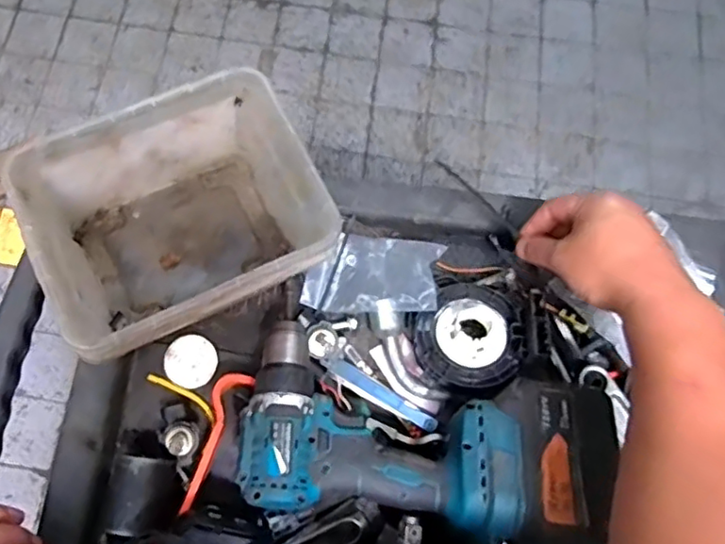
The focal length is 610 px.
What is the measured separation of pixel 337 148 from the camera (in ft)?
5.567

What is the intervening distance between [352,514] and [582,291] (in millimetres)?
243

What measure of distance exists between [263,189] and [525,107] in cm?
143.0

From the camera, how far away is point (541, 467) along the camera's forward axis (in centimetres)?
45.3

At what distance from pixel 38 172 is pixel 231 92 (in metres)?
0.156

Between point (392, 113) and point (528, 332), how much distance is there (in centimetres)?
132.2

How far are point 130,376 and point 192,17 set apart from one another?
1.533 m

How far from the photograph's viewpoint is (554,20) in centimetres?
189.7

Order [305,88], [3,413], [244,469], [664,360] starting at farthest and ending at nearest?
[305,88] → [3,413] → [244,469] → [664,360]

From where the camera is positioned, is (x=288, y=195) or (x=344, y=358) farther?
(x=344, y=358)

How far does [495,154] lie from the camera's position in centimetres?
174.5

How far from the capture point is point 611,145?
1.843m

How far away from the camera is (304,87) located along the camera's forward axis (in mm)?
1742

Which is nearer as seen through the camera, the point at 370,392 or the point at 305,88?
the point at 370,392

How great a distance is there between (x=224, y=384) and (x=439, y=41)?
1.593 metres

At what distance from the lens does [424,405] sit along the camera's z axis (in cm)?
54.7

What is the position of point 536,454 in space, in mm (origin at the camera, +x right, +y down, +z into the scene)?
(120, 128, 457)

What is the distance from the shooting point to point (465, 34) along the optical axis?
1.862 meters

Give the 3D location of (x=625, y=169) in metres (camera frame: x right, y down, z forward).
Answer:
(0.724, -0.290, 1.813)

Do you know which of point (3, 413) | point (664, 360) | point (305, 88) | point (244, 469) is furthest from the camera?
point (305, 88)

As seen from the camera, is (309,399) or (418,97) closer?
(309,399)

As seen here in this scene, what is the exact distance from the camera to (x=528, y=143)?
5.775 feet

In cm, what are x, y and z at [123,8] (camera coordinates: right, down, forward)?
(-72.3, -79.7, 173.9)
